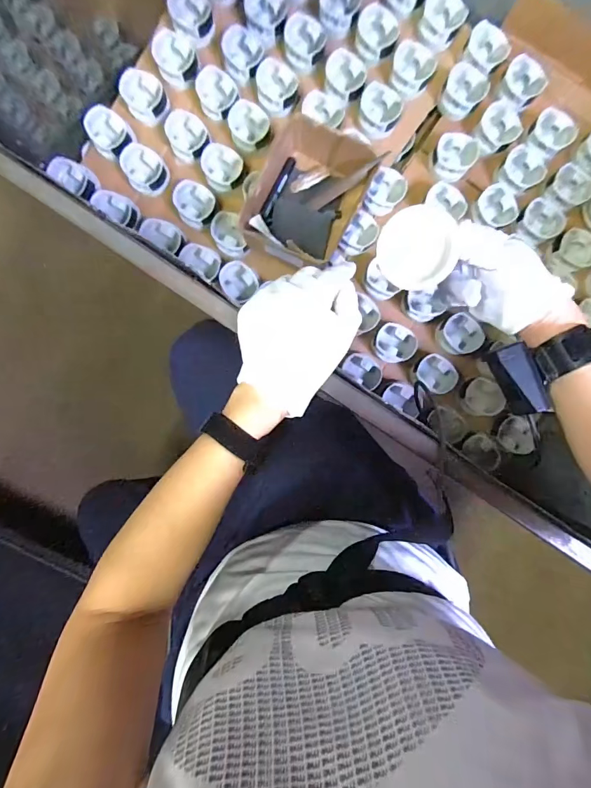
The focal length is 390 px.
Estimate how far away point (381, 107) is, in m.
0.711
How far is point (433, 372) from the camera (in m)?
0.738
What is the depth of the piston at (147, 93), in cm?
73.3
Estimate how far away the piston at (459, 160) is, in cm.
74.3
